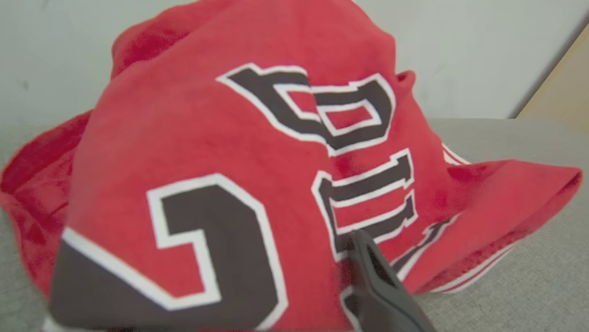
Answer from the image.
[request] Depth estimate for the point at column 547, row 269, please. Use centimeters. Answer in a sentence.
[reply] The picture puts the point at column 547, row 269 at a depth of 17.0 centimeters.
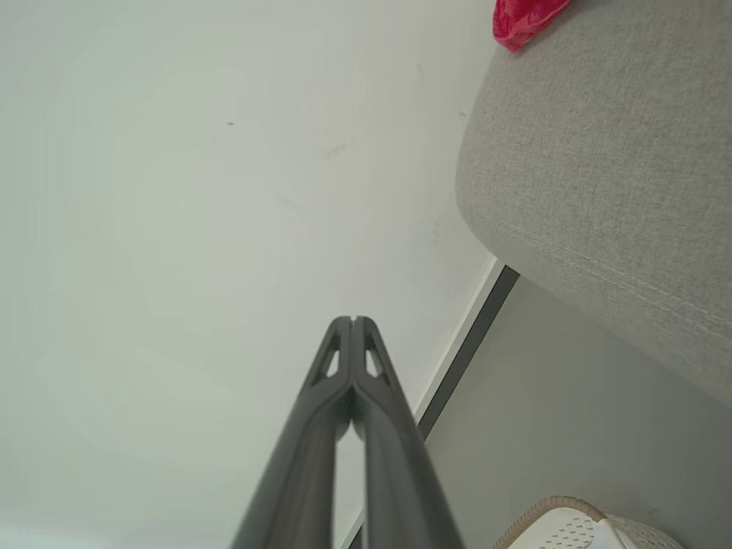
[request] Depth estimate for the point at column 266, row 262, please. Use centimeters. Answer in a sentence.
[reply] The picture puts the point at column 266, row 262 at a depth of 65.7 centimeters.
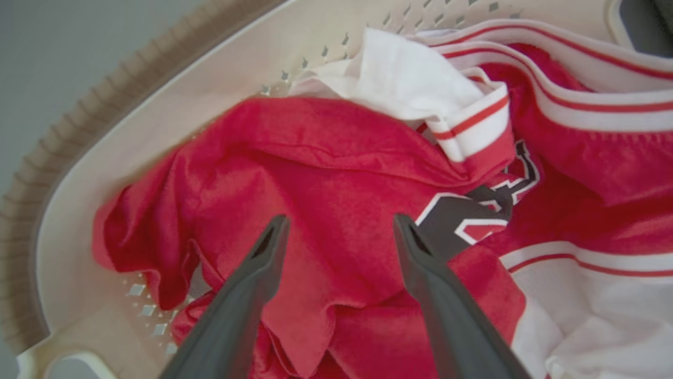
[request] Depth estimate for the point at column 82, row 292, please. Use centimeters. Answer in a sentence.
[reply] The picture puts the point at column 82, row 292 at a depth of 11.6 centimeters.
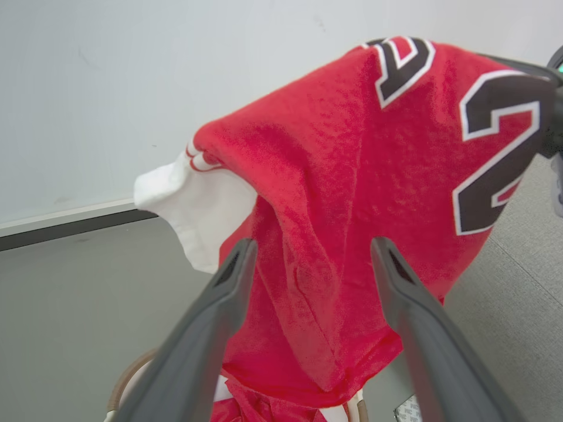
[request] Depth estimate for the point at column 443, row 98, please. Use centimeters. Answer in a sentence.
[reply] The picture puts the point at column 443, row 98 at a depth of 11.8 centimeters.
